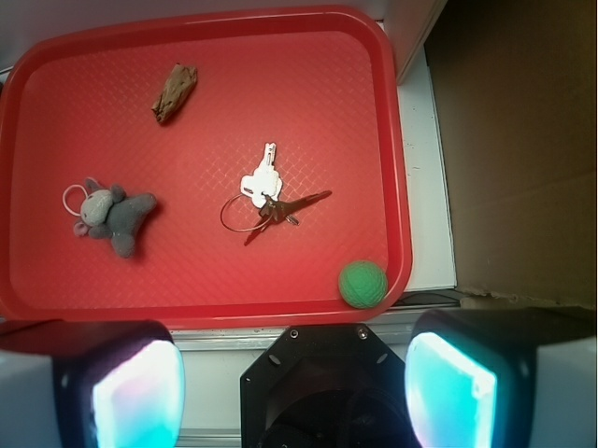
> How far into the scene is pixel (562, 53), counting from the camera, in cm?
15.5 centimeters.
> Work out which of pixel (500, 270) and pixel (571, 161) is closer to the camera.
Pixel (571, 161).
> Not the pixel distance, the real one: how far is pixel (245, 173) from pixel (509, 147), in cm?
22.1 centimeters.
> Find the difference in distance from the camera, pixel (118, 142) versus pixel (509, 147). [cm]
9.7 centimeters.
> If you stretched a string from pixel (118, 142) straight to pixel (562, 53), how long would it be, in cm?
36.6 centimeters.
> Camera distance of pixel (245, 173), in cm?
30.3 centimeters.
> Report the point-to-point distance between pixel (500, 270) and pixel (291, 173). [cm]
19.8 centimeters.
